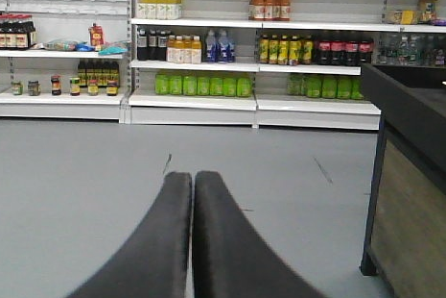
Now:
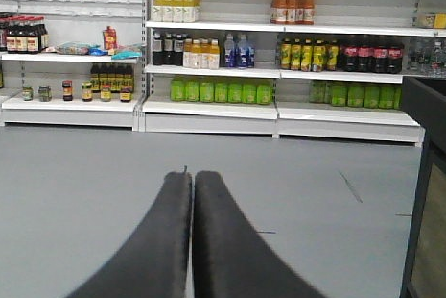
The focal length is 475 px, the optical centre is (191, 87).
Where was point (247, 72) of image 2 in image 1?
[228, 66]
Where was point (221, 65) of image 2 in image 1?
[202, 60]
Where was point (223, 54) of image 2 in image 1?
[204, 49]
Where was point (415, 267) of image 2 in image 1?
[374, 232]
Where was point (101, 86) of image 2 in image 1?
[88, 81]
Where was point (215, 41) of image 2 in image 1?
[197, 37]
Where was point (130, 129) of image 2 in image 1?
[117, 121]
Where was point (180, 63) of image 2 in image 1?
[164, 58]
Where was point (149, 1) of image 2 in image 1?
out of view
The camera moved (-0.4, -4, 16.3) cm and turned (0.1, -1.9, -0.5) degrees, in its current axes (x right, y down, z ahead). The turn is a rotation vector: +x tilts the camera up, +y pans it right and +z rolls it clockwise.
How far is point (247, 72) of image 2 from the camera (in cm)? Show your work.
Match in image 1: (228, 66)
Lens distortion: small
With the camera's turn undone = (228, 66) rotated by (-0.1, 1.9, 0.5) degrees = (244, 67)
Disparity in y = 67 - 72 = -5 px, too small to triangulate
Depth ~ 304.8 cm
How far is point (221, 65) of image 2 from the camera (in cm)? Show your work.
Match in image 1: (202, 60)
Lens distortion: small
With the camera's turn undone = (202, 60) rotated by (-0.1, 1.9, 0.5) degrees = (218, 61)
Disparity in y = 61 - 65 = -4 px, too small to triangulate
Depth ~ 315.7 cm
